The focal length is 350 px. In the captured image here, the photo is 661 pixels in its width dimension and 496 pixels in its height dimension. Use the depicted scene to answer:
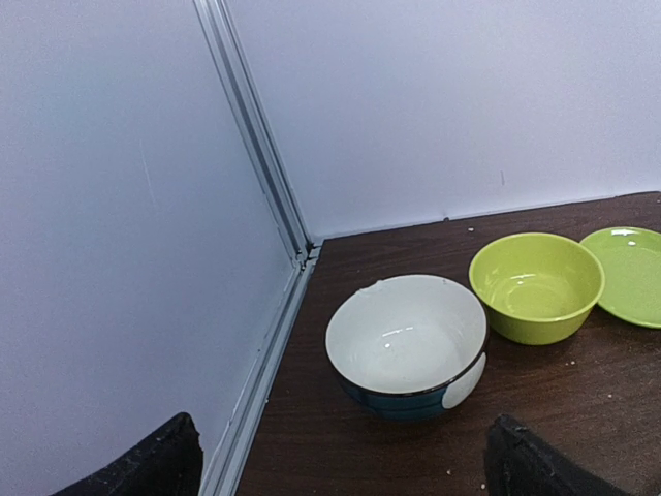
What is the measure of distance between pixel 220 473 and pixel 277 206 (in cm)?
35.8

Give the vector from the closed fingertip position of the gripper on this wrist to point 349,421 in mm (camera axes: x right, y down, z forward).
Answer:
(7, 71, 152)

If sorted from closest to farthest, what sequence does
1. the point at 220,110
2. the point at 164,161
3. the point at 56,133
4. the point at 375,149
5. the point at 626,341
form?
the point at 56,133, the point at 626,341, the point at 164,161, the point at 220,110, the point at 375,149

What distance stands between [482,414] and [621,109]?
1.462ft

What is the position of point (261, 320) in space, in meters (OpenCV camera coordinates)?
(-0.095, 0.077, 0.416)

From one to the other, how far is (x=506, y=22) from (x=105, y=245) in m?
0.482

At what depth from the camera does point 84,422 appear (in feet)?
0.553

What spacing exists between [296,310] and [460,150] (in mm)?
294

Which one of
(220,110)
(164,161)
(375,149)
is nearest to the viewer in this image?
(164,161)

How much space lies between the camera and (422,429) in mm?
222

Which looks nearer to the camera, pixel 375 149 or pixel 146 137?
pixel 146 137

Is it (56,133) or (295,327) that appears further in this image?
(295,327)

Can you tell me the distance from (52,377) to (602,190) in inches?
25.48

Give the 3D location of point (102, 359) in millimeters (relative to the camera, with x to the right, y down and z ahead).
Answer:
(-165, 70, 197)

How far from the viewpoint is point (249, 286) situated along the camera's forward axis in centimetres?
40.2

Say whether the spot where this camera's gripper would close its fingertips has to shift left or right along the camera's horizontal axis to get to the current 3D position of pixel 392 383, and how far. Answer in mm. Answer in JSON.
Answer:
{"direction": "right", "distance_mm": 39}

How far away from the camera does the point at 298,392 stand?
282 mm

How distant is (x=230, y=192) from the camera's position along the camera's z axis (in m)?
0.392

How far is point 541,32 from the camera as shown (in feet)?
1.052

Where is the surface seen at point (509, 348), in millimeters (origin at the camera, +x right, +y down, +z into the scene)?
(140, 74, 255)

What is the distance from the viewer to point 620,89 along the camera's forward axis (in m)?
0.327

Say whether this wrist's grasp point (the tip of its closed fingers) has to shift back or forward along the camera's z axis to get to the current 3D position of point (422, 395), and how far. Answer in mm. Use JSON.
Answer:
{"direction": "forward", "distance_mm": 91}

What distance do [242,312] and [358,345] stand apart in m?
0.173

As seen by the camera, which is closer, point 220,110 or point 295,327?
point 295,327

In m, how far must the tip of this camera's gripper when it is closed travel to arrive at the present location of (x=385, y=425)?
0.161

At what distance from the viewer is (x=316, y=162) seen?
475 millimetres

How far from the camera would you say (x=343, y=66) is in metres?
0.396
